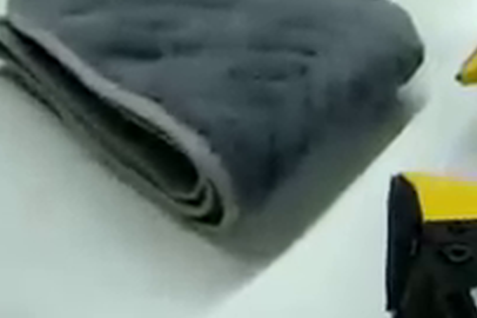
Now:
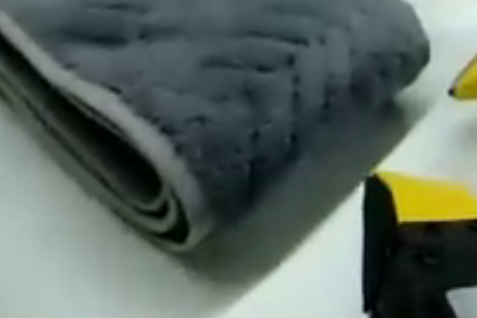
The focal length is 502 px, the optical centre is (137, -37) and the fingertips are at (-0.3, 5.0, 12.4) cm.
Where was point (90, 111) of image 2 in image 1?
[136, 119]
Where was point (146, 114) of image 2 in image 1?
[185, 119]
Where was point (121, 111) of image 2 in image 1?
[163, 118]
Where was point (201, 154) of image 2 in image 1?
[233, 151]
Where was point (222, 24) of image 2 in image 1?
[242, 38]
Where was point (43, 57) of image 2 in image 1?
[89, 72]
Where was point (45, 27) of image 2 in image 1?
[89, 44]
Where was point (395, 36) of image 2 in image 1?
[393, 43]
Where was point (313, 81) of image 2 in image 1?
[321, 87]
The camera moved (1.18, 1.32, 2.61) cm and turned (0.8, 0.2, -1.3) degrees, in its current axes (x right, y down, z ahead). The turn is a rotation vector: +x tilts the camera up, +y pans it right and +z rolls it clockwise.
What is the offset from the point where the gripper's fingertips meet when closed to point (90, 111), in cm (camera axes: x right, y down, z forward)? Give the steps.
In image 1: (136, 119)
Lens distortion: small
Corrected for the turn = (136, 119) rotated by (-0.8, -0.2, 1.3) degrees = (131, 127)
Parallax in x = 131 − 90 = 41 px
Pixels from centre = 131 − 137 = -6 px
Depth = (focal length × move right − pixels from centre × move ahead) / parallax = (502 × 1.18 − (-6) × 2.61) / 41 = (592.36 − (-15.66)) / 41 = 608.02 / 41 = 14.8 cm
Right of the camera = (x − centre x) × depth / focal length = (90 − 137) × 14.8 / 502 = -1.4 cm
Down from the camera = (y − centre y) × depth / focal length = (111 − (-37)) × 14.8 / 502 = 4.4 cm
Offset = (right, down, depth) − fingertips = (-1.4, 4.4, 14.8) − (-0.3, 5.0, 12.4) = (-1.1, -0.6, 2.4) cm
Between the fingers? no
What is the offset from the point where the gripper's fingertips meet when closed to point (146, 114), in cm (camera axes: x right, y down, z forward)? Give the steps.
In image 1: (185, 119)
Lens distortion: small
Corrected for the turn = (185, 119) rotated by (-0.8, -0.2, 1.3) degrees = (180, 128)
Parallax in x = 180 − 146 = 34 px
Pixels from centre = 180 − 137 = 43 px
Depth = (focal length × move right − pixels from centre × move ahead) / parallax = (502 × 1.18 − 43 × 2.61) / 34 = (592.36 − 112.23) / 34 = 480.13 / 34 = 14.1 cm
Right of the camera ≈ 0.3 cm
Down from the camera ≈ 4.4 cm
Offset = (right, down, depth) − fingertips = (0.3, 4.4, 14.1) − (-0.3, 5.0, 12.4) = (0.6, -0.6, 1.7) cm
Between the fingers? no
